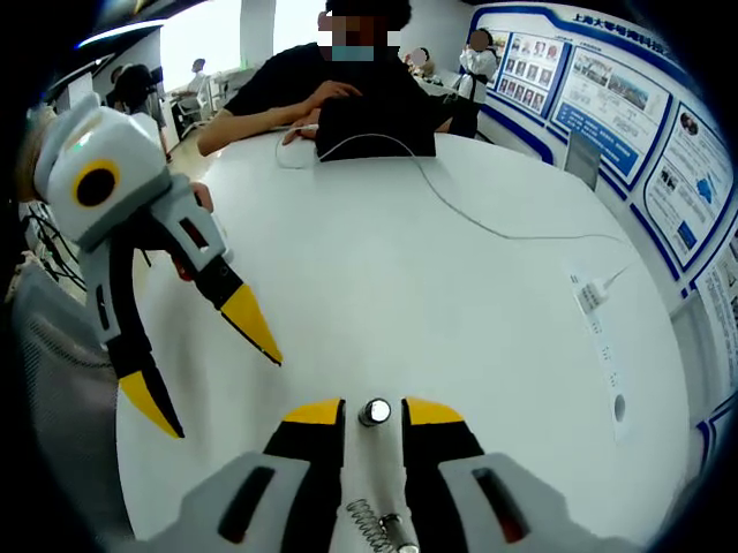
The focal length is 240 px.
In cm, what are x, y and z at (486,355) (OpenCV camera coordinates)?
(10.3, 6.5, 20.1)

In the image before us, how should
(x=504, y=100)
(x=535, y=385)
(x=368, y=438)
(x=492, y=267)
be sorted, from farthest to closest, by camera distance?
(x=504, y=100)
(x=492, y=267)
(x=535, y=385)
(x=368, y=438)

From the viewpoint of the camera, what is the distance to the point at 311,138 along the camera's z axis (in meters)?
0.42

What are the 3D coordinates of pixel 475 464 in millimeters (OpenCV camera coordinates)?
(28, 49, 48)

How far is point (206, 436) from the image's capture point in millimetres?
130

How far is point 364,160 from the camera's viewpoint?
0.38m

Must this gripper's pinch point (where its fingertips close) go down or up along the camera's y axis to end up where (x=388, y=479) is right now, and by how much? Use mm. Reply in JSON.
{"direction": "down", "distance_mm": 81}

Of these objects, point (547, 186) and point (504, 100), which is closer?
point (547, 186)

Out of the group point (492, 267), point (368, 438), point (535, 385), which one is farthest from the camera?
point (492, 267)

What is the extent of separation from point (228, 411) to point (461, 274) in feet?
0.85

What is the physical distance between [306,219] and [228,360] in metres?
0.18

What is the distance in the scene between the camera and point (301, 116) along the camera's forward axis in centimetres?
41.5

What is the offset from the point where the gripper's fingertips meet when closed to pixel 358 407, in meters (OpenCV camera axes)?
(-0.016, 0.031, 0.041)

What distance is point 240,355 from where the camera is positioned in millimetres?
176

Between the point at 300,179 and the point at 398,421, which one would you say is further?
the point at 300,179

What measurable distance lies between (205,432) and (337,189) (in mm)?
324

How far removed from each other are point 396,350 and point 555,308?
0.22m

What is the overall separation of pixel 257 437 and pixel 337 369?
8.6 centimetres

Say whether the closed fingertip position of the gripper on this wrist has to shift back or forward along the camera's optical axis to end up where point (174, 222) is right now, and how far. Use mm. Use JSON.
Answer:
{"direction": "back", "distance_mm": 26}

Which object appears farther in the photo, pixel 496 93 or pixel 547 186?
pixel 496 93

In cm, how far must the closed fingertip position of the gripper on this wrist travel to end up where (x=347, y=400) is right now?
5.6

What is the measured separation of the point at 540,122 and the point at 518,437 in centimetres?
292.9

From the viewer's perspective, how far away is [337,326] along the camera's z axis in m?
0.20

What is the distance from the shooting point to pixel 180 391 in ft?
0.48

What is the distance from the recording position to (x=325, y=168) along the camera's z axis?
0.35m

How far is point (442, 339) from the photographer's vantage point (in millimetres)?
207

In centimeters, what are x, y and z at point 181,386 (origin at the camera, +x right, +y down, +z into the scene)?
(-16.8, 8.9, 14.8)
